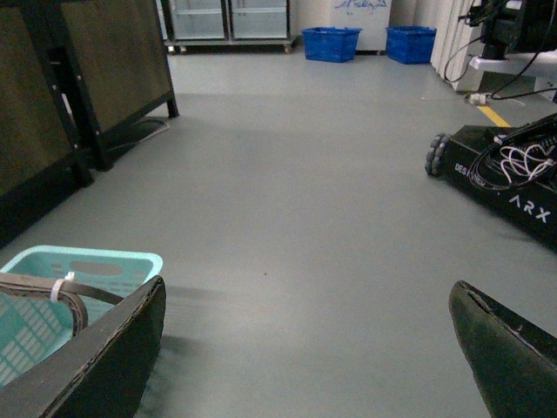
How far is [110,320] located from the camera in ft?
0.254

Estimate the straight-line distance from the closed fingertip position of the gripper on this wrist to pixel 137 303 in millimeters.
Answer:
45

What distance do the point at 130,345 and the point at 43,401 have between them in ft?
0.072

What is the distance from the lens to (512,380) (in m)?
0.077

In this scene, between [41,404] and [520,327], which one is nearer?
[41,404]

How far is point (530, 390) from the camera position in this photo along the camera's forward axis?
0.236 ft

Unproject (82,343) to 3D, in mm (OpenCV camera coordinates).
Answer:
(-40, 27, 70)

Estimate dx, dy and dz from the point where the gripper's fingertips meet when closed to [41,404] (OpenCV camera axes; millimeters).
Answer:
(-47, 9, -44)

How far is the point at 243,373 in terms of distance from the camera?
0.639 metres

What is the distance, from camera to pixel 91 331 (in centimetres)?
7.4

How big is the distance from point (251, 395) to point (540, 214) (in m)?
0.823

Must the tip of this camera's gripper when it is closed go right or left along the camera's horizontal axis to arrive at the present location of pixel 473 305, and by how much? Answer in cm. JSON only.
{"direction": "right", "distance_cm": 4.2}

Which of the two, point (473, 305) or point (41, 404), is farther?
point (473, 305)

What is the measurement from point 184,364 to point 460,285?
660mm

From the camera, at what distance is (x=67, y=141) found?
1167 mm

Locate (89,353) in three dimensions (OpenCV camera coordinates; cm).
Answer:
(-3.7, 2.8, 6.8)

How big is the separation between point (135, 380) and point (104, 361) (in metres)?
0.016

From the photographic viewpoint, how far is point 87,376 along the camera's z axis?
65 mm

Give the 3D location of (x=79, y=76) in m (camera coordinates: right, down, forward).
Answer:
(-0.696, -0.479, 1.201)

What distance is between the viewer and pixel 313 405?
0.584 meters

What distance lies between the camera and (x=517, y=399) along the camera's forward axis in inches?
2.97
